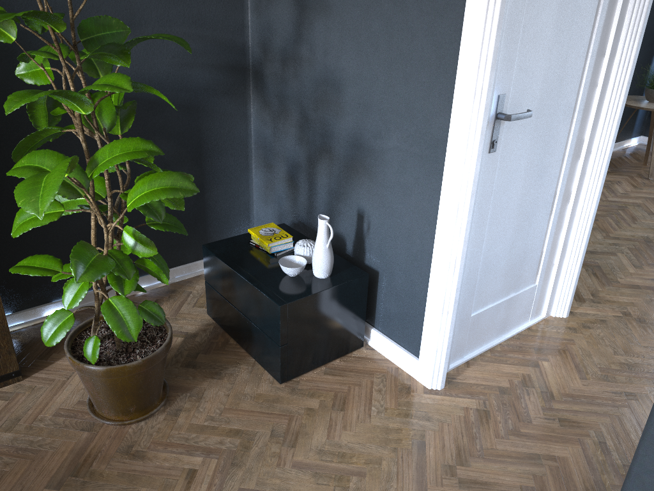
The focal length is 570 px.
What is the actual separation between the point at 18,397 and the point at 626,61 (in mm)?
2799

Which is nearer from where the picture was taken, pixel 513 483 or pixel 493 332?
pixel 513 483

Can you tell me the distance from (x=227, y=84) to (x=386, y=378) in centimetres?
163

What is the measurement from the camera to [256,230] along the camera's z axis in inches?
104

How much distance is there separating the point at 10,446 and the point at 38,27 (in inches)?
60.6

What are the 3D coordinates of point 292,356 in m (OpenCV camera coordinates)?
(-0.14, 0.42, 2.32)

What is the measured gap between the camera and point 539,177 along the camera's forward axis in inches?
93.4

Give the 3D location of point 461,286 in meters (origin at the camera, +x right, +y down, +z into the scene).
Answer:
(0.54, 0.13, 2.27)

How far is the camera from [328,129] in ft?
8.23

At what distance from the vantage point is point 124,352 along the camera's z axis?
80.7 inches

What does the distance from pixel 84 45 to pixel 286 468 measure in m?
1.63

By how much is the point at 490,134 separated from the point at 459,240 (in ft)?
1.29

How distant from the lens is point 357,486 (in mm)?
1902

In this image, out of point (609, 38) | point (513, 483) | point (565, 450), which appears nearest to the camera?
point (513, 483)

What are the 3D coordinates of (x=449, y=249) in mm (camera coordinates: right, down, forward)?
(448, -20, 2065)

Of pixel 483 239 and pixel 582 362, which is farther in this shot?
pixel 582 362

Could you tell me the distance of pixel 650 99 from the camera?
4.91 meters

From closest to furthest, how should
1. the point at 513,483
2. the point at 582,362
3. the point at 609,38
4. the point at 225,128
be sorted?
1. the point at 513,483
2. the point at 609,38
3. the point at 582,362
4. the point at 225,128

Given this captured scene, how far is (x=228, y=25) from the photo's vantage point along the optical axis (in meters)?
2.73

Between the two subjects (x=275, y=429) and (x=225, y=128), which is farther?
(x=225, y=128)

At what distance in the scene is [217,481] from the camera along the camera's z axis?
6.24 ft

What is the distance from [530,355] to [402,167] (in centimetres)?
109

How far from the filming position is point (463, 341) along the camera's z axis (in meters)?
2.48
